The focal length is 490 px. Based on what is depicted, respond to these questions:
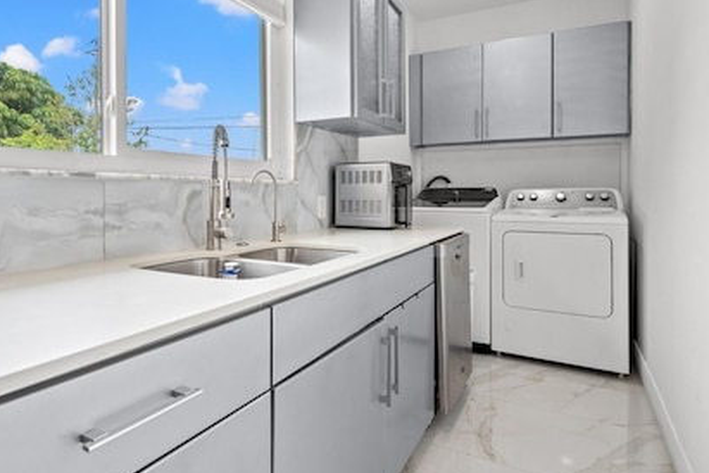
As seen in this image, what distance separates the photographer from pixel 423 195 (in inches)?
150

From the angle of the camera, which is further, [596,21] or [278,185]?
[596,21]

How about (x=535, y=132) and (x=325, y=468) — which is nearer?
(x=325, y=468)

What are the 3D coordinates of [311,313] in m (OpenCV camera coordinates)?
(-0.11, 0.18, 1.17)

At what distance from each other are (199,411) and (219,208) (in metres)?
1.02

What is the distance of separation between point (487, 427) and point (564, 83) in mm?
2334

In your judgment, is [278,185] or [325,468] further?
[278,185]

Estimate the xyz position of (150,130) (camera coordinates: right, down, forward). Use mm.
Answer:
(-700, -363, 1598)

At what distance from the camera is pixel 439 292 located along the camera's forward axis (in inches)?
86.5

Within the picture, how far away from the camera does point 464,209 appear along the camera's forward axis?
3.43 metres

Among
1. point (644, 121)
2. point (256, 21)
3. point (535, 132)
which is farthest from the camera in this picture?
point (535, 132)

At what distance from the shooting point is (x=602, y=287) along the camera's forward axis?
120 inches

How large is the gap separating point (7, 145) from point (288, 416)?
953 millimetres

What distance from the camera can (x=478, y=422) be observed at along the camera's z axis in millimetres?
2438

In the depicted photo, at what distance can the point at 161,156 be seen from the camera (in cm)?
161

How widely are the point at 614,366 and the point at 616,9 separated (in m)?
2.48

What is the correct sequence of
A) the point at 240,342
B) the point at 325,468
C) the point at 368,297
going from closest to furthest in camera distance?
the point at 240,342 < the point at 325,468 < the point at 368,297

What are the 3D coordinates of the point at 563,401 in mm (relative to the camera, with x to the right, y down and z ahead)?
(1028, 812, 2726)

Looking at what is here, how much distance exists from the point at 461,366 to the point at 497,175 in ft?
6.51

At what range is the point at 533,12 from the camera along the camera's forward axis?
12.7 ft

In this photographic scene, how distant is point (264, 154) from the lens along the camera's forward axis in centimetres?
226

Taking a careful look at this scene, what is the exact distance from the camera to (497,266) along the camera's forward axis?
3339 millimetres

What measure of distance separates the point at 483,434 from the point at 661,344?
2.90 ft
